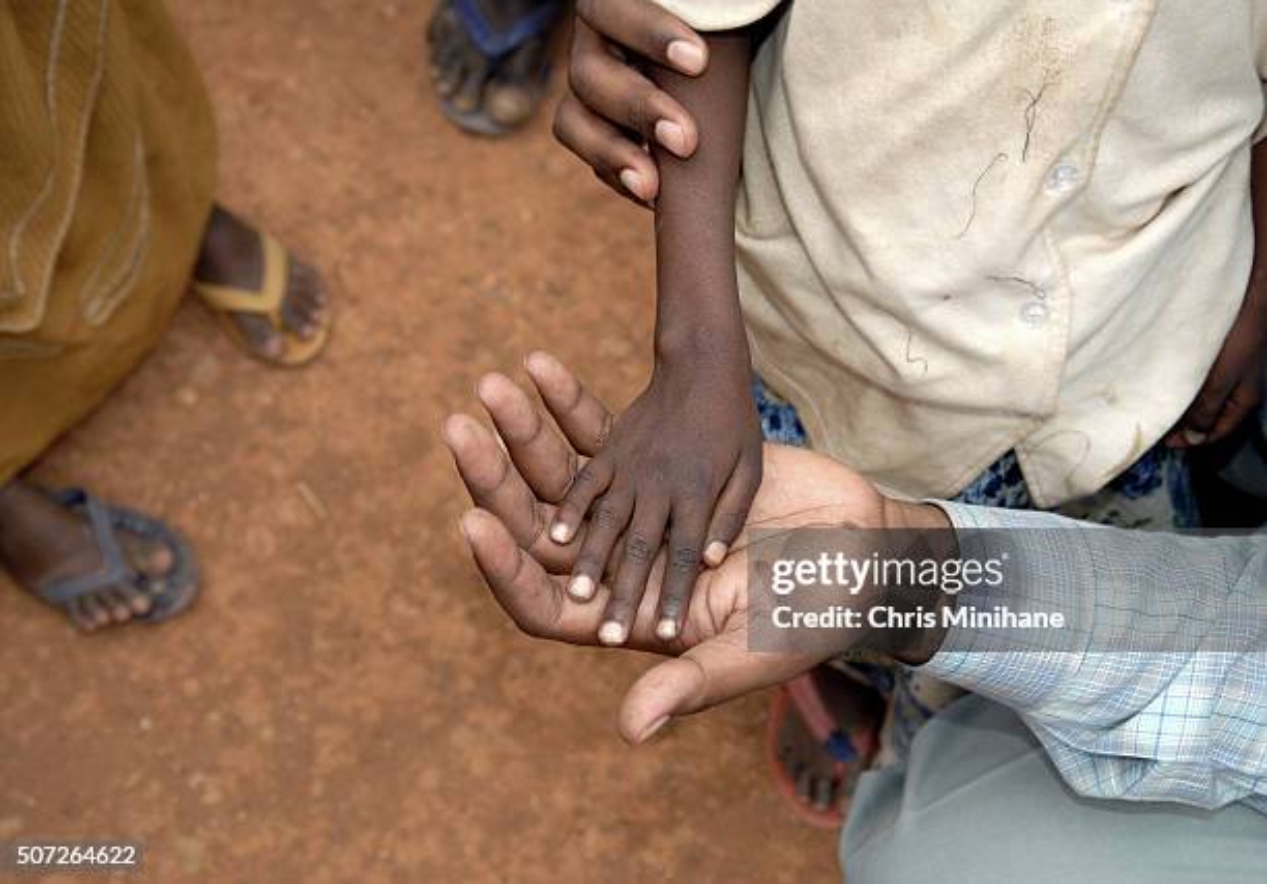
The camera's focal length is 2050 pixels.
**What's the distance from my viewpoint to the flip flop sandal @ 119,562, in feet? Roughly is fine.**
6

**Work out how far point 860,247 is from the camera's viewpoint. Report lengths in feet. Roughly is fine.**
4

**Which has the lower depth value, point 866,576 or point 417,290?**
point 866,576

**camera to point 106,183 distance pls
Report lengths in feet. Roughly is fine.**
6

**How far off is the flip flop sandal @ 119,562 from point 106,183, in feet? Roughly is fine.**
1

